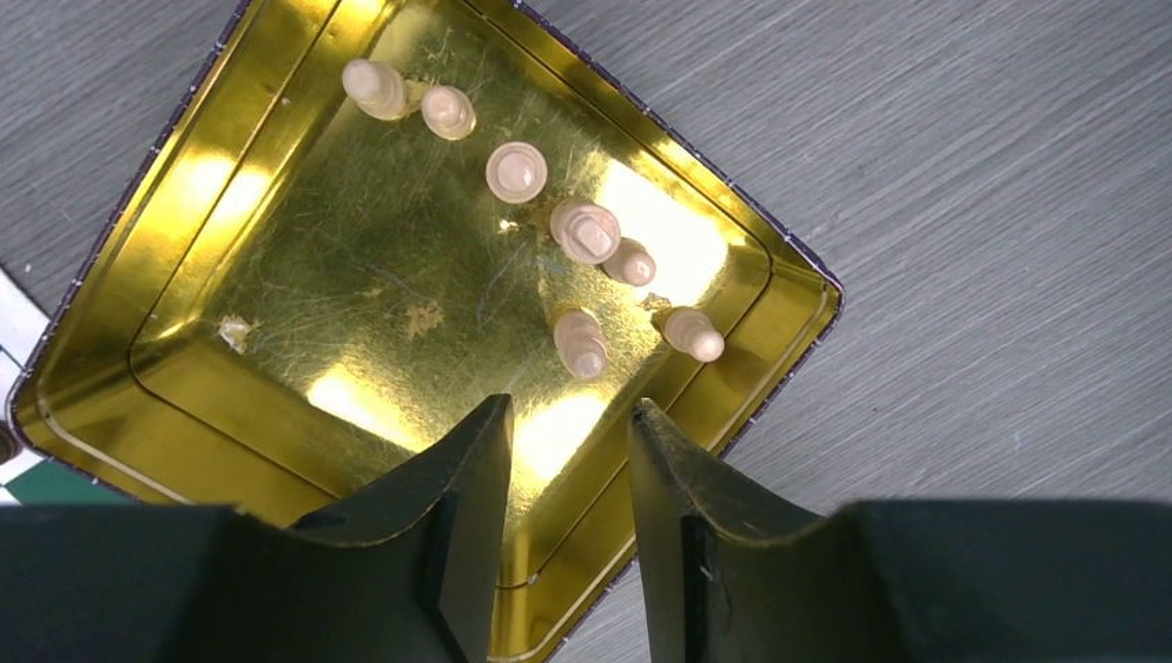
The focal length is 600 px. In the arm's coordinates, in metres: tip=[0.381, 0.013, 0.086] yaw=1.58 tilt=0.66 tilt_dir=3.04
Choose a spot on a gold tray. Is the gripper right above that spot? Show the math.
Gold tray: at (319, 296)
Spot straight below the gripper: (558, 366)
Offset right in the picture ≈ -0.081 m
Offset up in the picture ≈ 0.021 m
Picture right, in the arm's axes = (cos(yaw), sin(yaw)) = (cos(1.58), sin(1.58)) = (-0.009, 1.000)
Picture up, in the arm's axes = (-sin(yaw), cos(yaw)) = (-1.000, -0.009)
Move = offset right × picture right + offset up × picture up = -0.081 × (-0.009, 1.000) + 0.021 × (-1.000, -0.009) = (-0.020, -0.081) m
New position = tip + move = (0.381, 0.013) + (-0.020, -0.081) = (0.361, -0.068) m
Distance to move = √((-0.020)² + (-0.081)²) = 0.083 m
Lined up (within 0.02 m)? 0.083 ≥ 0.02, so no
